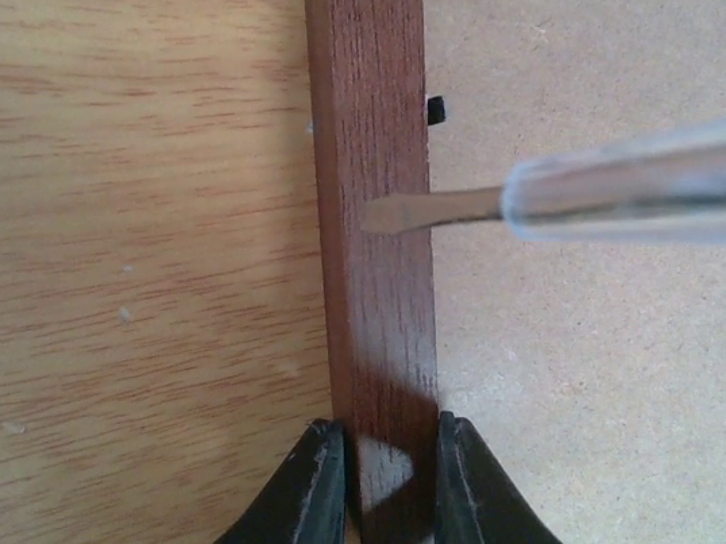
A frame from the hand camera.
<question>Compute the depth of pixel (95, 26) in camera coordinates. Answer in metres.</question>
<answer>Close to 0.078 metres.</answer>
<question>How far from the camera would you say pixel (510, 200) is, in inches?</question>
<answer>It's roughly 4.0 inches from the lens.</answer>
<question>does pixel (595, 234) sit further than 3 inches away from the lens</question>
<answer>yes</answer>
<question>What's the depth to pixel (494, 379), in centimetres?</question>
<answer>I'd say 10.6 centimetres.</answer>
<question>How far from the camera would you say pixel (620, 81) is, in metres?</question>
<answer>Somewhere near 0.107 metres.</answer>
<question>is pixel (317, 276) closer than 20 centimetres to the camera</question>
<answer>yes</answer>
